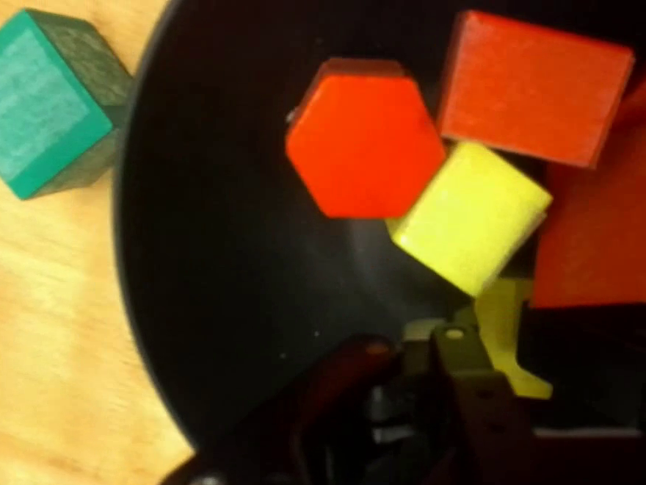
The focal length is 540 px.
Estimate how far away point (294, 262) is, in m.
0.16
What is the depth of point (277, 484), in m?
0.08
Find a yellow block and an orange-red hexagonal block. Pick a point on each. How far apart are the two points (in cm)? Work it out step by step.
Yellow block: at (473, 217), depth ≈ 13.7 cm
Orange-red hexagonal block: at (371, 150), depth ≈ 12.8 cm
Gap in the image plane ≈ 3.0 cm
Depth gap = 13.7 − 12.8 = 0.9 cm
Total distance = √(gap in the image plane² + depth gap²) = √(3.0² + 0.9²) = 3.1 cm
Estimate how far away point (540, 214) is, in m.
0.14
